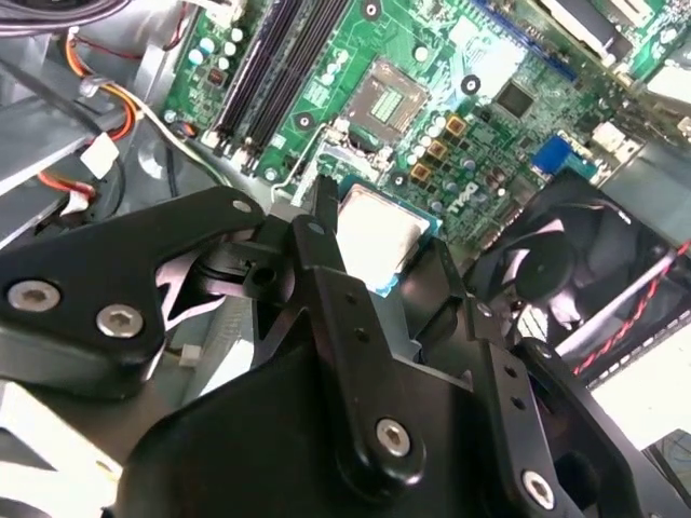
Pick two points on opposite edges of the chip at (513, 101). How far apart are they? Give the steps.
Physical size ≈ 1.5 cm
Edge pixels: (506, 110), (522, 90)
Apparent size = √((522 − 506)² + (110 − 90)²) = 26 px
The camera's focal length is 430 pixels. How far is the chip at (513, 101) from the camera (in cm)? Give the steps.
Distance = focal length × physical size ÷ apparent size = 430 × 1.5 ÷ 26 = 24.8 cm
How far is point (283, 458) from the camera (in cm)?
6.1
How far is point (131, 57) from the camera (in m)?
0.263
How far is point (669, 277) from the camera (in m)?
0.169
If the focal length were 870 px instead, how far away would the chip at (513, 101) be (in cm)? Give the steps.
Distance = focal length × physical size ÷ apparent size = 870 × 1.5 ÷ 26 = 50.2 cm
